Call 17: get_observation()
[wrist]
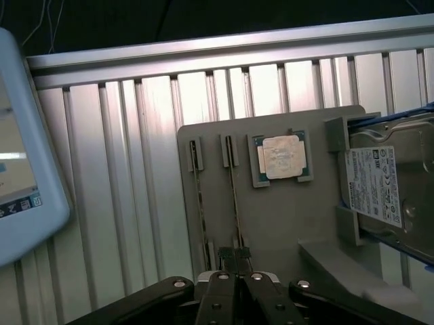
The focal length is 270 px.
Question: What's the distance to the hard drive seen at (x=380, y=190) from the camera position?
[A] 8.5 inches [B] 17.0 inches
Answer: A

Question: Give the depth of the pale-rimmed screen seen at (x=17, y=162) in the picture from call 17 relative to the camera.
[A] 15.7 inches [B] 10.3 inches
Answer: B

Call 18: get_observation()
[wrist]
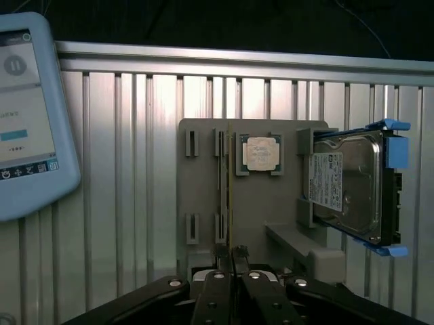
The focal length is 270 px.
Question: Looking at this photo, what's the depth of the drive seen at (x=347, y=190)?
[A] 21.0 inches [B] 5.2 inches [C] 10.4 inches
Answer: C

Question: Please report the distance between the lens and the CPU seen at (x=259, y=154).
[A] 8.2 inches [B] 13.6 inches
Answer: B

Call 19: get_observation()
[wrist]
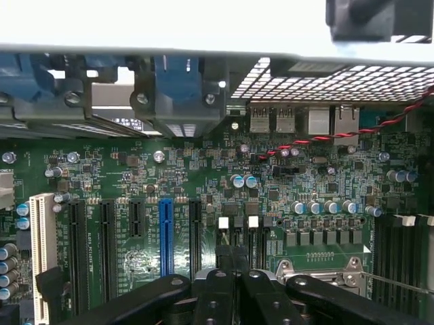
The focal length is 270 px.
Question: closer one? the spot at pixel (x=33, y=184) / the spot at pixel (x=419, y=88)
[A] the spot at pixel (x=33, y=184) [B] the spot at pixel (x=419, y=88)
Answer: B

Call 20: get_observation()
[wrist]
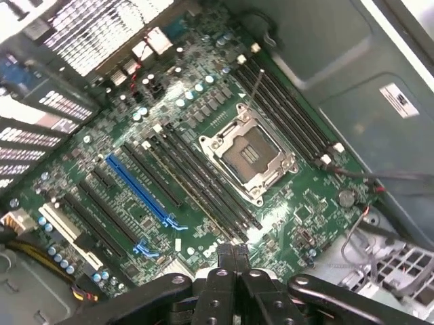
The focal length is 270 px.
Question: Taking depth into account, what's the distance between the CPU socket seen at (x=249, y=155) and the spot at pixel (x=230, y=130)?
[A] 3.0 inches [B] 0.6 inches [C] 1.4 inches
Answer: C

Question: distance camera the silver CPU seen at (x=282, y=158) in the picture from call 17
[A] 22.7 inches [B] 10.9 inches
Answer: B

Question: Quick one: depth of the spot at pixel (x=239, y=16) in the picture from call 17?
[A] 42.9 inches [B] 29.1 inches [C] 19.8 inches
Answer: A

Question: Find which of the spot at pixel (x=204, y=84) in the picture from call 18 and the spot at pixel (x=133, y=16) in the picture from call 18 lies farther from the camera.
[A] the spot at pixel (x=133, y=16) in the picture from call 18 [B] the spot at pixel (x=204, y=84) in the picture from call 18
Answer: A

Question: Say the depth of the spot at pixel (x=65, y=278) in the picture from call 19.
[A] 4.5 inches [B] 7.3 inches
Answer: B

